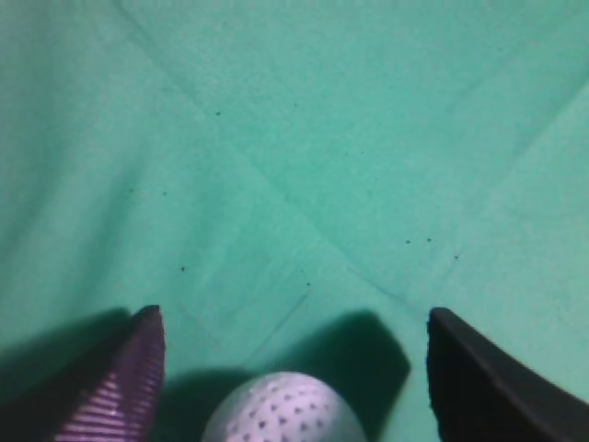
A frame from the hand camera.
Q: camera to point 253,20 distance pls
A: 181mm
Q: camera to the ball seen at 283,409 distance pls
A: 107mm
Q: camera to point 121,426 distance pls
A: 90mm
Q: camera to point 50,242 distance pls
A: 152mm
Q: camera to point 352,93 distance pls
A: 172mm
